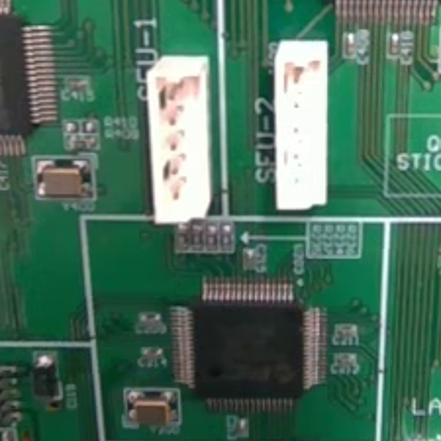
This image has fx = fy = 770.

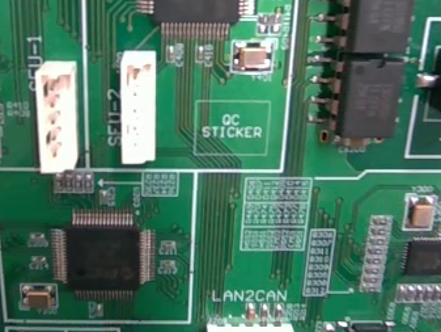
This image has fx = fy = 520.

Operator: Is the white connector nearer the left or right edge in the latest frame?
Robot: left
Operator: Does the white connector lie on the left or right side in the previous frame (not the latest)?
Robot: right
